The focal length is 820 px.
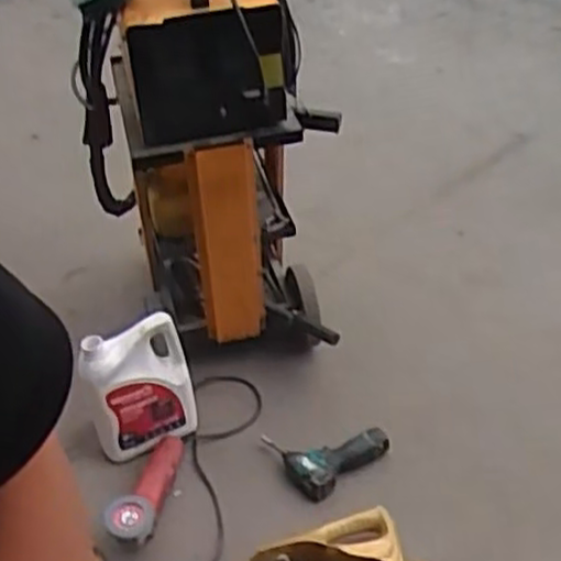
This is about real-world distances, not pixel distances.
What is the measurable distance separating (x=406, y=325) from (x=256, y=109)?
2.912 feet

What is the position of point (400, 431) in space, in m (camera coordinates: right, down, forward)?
(0.261, 0.328, 1.800)

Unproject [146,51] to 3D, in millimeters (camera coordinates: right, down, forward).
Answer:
(-237, -407, 1441)

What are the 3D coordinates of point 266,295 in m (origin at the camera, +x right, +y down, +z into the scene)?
(-0.031, 0.033, 1.858)

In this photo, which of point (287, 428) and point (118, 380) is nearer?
point (118, 380)

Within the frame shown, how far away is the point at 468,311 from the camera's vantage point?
6.908 ft

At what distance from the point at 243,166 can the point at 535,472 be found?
0.858 metres

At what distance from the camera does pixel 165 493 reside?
1.627 metres

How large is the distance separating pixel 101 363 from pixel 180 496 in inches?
12.31

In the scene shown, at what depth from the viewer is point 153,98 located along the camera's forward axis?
1548 millimetres

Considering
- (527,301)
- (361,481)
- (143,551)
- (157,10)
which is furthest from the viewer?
(527,301)

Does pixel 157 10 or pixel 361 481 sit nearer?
pixel 157 10

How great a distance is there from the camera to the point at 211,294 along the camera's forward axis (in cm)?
184.1

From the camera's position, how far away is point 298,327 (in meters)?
1.789

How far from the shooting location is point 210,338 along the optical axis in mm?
1878

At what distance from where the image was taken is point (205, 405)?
1.791 meters

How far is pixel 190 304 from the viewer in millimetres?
1898

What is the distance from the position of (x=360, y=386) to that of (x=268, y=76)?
75.6 centimetres

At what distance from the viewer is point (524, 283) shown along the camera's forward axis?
6.810 ft

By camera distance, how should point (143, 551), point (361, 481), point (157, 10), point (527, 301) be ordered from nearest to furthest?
point (157, 10) → point (143, 551) → point (361, 481) → point (527, 301)

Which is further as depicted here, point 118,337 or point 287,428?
point 287,428

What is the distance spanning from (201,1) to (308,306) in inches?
27.06

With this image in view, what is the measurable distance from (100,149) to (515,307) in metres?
1.078
